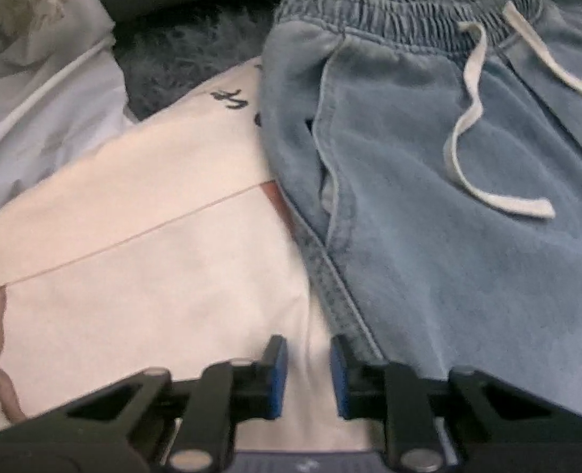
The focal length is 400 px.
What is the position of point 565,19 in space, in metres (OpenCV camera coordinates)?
(0.282, -0.230, 0.285)

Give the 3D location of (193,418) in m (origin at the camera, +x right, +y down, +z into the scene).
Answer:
(-0.020, 0.037, 0.072)

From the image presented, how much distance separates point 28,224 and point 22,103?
0.09 meters

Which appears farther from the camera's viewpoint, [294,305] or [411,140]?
[411,140]

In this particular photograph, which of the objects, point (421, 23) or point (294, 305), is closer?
point (294, 305)

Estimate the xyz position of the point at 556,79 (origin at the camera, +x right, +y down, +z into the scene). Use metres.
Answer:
(0.217, -0.132, 0.249)

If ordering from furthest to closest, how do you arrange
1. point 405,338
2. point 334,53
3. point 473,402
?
point 334,53 → point 405,338 → point 473,402

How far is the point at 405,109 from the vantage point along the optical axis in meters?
0.22

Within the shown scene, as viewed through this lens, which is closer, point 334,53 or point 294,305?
point 294,305

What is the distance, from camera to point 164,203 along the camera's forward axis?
0.604 ft

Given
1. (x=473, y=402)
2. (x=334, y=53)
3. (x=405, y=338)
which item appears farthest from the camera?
(x=334, y=53)

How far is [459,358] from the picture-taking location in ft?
0.57

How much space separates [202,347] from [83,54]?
0.700 ft

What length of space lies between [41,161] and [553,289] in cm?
31.4

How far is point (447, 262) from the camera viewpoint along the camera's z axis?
192 mm

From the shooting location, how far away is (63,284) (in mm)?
161

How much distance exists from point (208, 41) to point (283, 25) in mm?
75

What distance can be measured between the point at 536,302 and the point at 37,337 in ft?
0.86

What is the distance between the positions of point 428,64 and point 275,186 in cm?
13.7

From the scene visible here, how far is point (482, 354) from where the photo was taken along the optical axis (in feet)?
0.58

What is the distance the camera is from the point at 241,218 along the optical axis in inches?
7.47

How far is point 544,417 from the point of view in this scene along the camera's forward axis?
0.06m

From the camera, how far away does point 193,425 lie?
6.9cm
